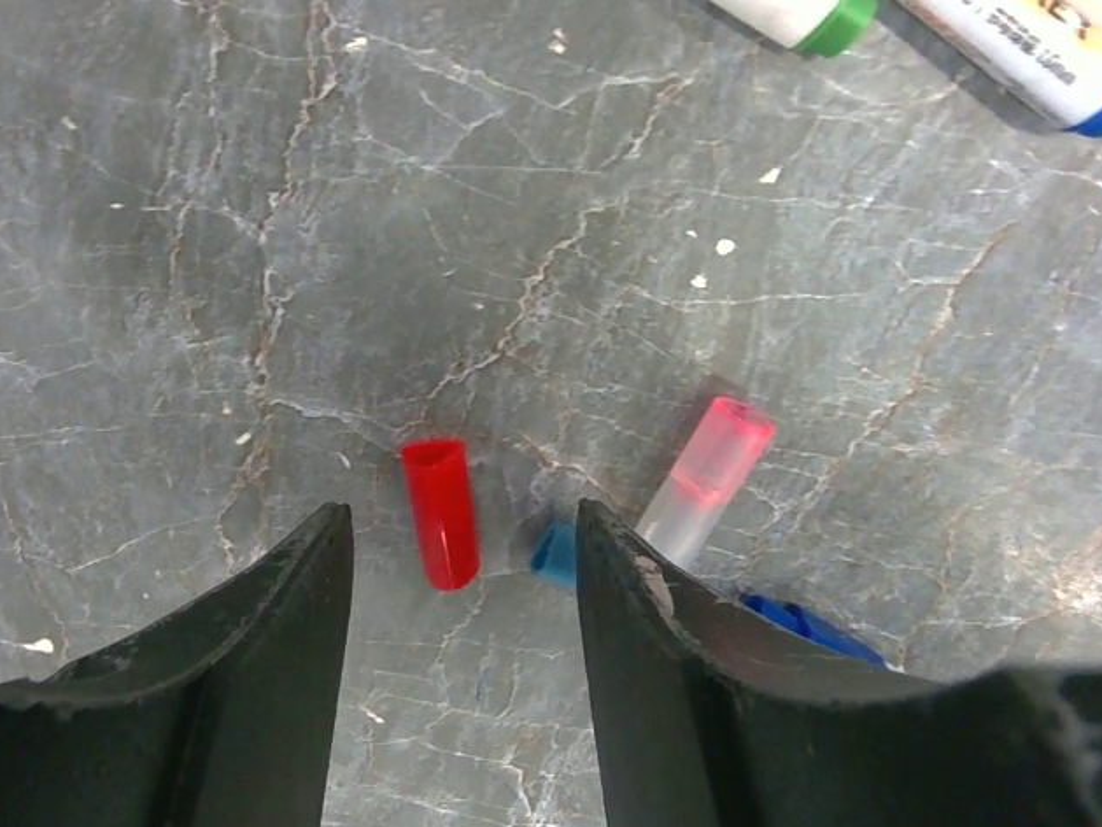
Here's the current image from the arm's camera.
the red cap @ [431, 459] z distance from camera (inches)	6
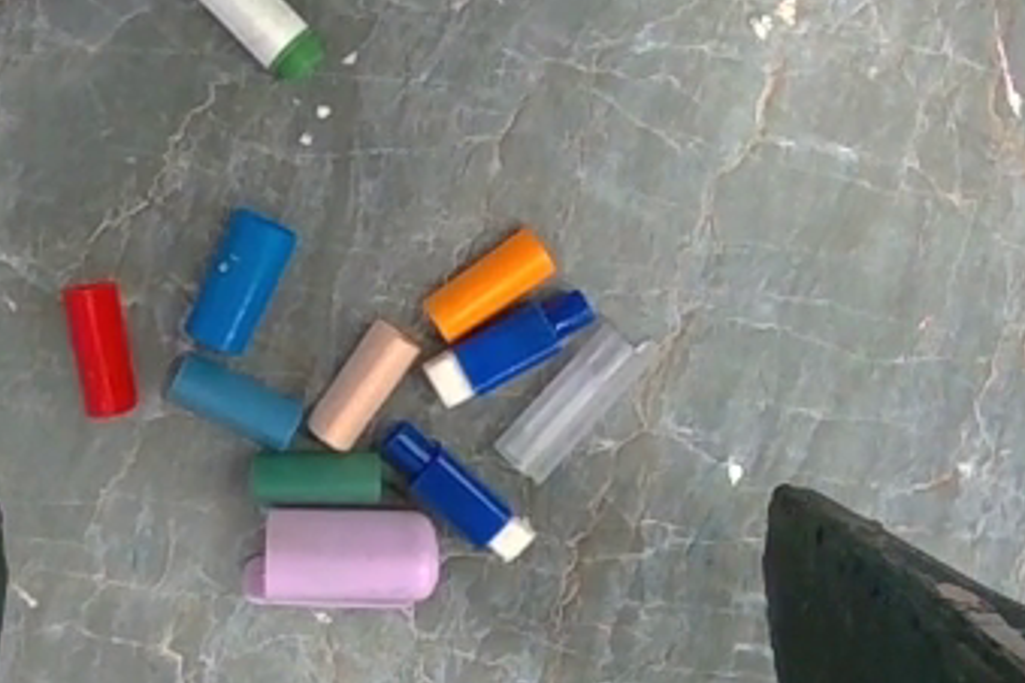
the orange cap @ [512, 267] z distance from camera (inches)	12
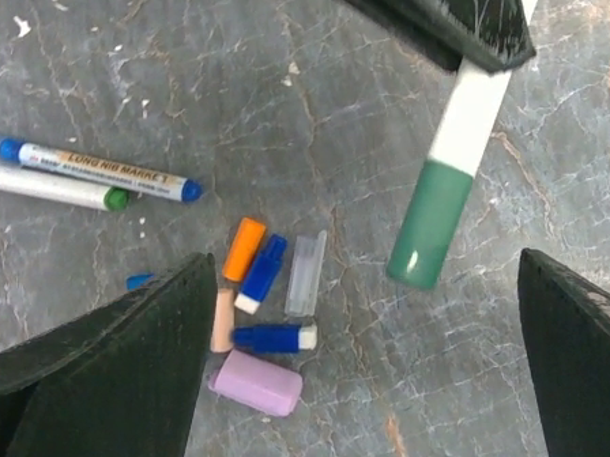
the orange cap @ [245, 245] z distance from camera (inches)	12
